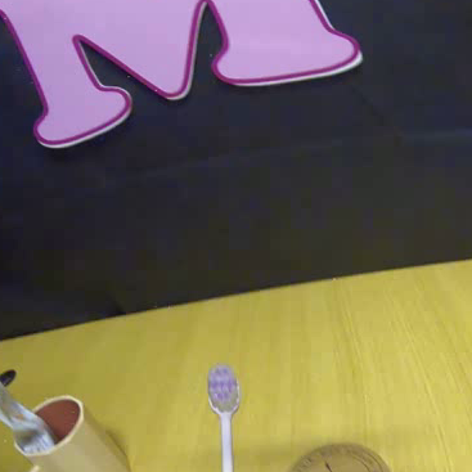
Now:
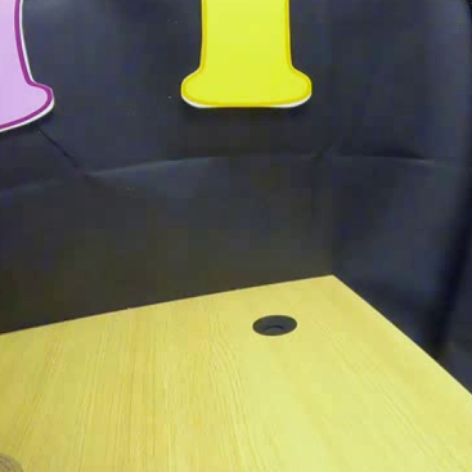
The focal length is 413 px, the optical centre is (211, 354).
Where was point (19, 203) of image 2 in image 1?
[316, 157]
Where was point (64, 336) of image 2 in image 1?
[357, 301]
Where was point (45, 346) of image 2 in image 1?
[341, 312]
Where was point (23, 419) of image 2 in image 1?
[366, 402]
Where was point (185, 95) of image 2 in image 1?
out of view
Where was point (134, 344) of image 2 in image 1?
[444, 318]
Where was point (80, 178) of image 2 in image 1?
[385, 137]
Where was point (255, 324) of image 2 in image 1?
out of view
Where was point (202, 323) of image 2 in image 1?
out of view
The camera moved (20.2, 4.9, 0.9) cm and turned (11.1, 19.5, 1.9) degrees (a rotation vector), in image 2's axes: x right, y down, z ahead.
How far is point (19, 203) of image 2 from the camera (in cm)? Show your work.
In image 1: (316, 157)
Lens distortion: too large to triangulate
Depth by eye ~ 45.1 cm
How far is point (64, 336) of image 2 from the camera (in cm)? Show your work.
In image 1: (357, 301)
Lens distortion: too large to triangulate
Depth by eye ~ 53.1 cm
